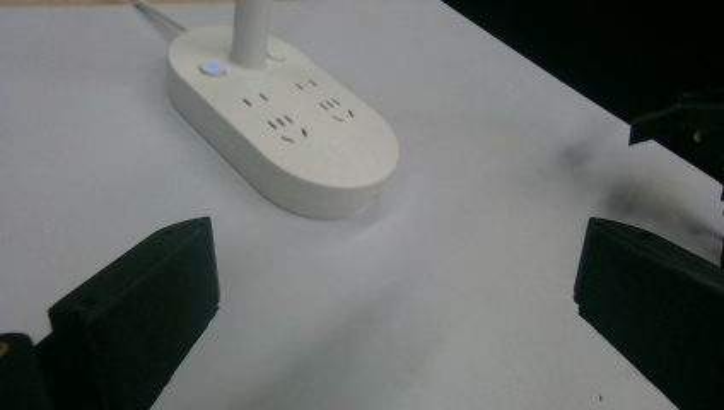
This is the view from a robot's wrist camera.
Looking at this photo, what's the depth of the surface at [185, 308], in inches? Round it. 3 in.
Where along the depth axis is the surface at [446, 349], counting from the camera, in inches? Round it. 8 in.
The surface at [248, 296] or the power strip @ [284, 120], farther from camera? The power strip @ [284, 120].
Depth check: is the surface at [521, 228] in front of the surface at [615, 380] from the camera's point of view? No.
Depth to the surface at [274, 33], please. [inches] Round it. 14 in.
How far back from the lens is the surface at [398, 64], in inches? Round it. 16 in.
